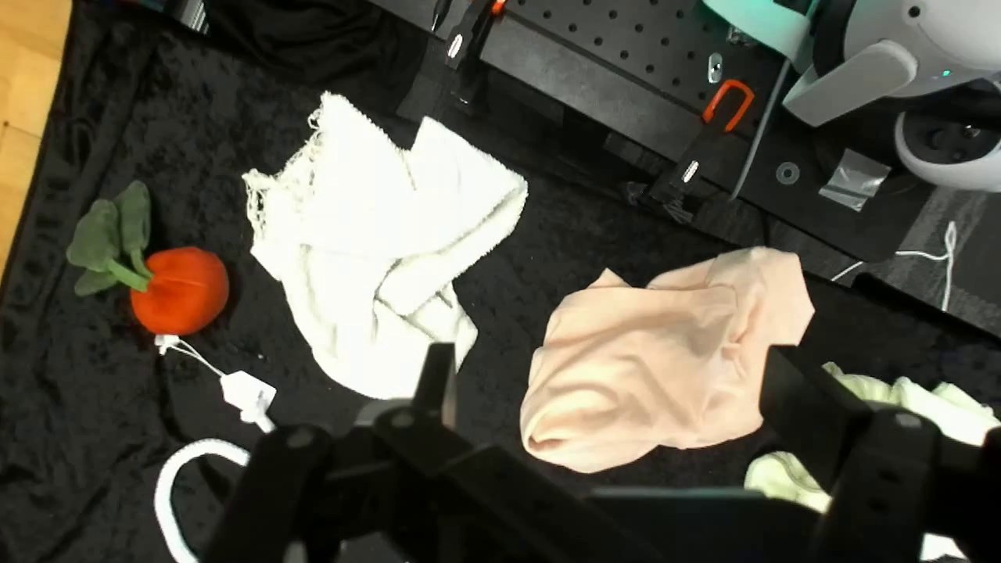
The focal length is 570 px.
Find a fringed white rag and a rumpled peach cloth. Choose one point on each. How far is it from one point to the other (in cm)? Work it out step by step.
Fringed white rag: pixel (375, 235), depth: about 50.0 cm
Rumpled peach cloth: pixel (641, 367), depth: about 46.2 cm
Difference across the image: about 24.8 cm
Depth difference = 50.0 - 46.2 = 3.8 cm
Total distance = sqrt(difference across the image^2 + depth difference^2) = sqrt(24.8^2 + 3.8^2) = 25.1 cm
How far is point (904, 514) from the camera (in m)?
0.083
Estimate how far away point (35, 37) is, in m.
0.563
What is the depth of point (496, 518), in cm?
8.2
